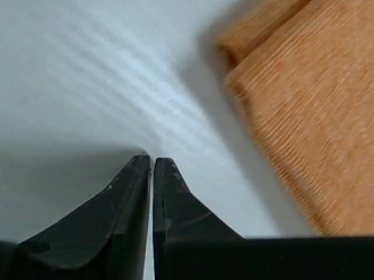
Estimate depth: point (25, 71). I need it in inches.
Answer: 5.0 in.
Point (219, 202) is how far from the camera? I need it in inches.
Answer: 6.7 in.
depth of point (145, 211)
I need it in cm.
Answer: 9.6 cm.
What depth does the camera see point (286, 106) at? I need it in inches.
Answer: 6.1 in.
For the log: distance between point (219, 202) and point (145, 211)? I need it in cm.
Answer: 7.7 cm.
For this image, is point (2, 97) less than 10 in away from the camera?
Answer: Yep.
